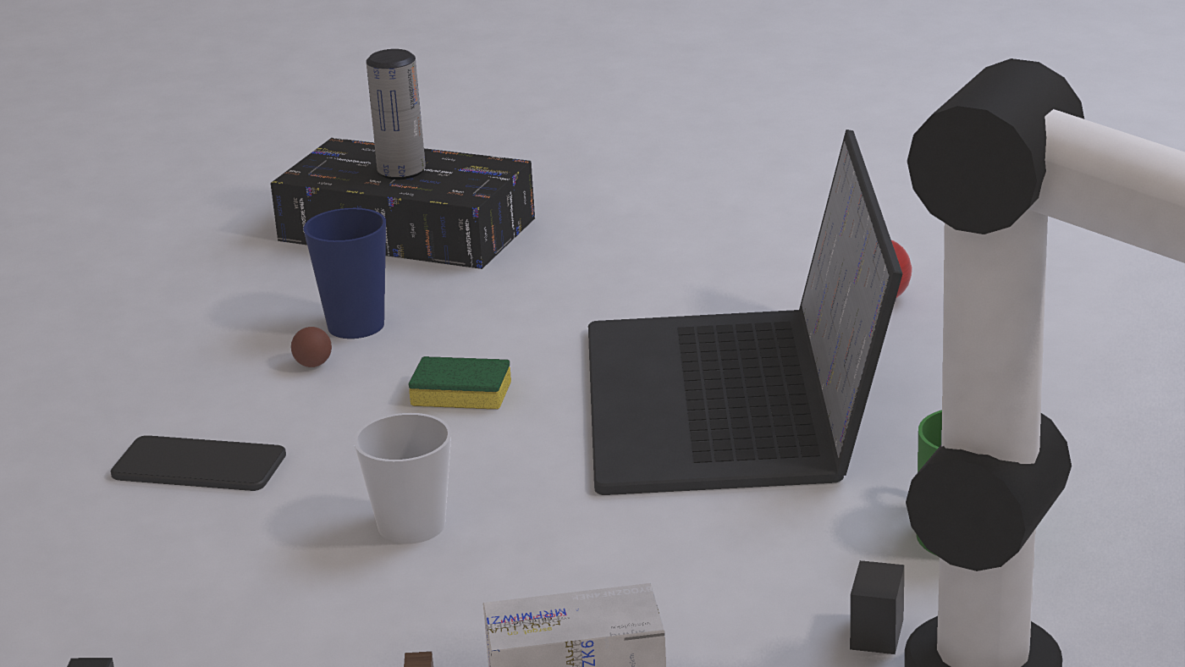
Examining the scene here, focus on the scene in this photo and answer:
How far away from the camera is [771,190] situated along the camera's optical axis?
2.458 meters

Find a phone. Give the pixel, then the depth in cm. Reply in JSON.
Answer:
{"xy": [199, 463], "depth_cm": 195.1}

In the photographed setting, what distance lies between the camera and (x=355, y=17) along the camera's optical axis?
308.5 cm

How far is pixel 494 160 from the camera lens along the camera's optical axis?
2.392 meters

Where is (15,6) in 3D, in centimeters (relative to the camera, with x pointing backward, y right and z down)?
(-321.1, -85.5, -48.5)

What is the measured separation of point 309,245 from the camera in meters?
2.140

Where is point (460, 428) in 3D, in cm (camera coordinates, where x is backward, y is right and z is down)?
(-200.1, -12.2, 8.8)

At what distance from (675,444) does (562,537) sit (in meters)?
0.162

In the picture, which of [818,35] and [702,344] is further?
[818,35]

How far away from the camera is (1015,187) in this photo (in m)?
1.367

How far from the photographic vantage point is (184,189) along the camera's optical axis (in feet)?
8.361

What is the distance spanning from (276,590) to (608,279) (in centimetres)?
62.6

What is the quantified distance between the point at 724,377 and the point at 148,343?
1.953 feet

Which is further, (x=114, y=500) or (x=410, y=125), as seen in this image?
(x=410, y=125)

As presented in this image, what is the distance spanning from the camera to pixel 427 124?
8.839 ft

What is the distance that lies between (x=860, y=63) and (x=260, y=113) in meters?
0.776

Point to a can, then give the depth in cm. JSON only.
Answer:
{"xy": [395, 113], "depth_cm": 231.7}

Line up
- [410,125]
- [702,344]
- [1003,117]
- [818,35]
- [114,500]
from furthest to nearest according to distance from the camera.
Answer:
[818,35] > [410,125] > [702,344] > [114,500] > [1003,117]

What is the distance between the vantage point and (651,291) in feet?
7.345
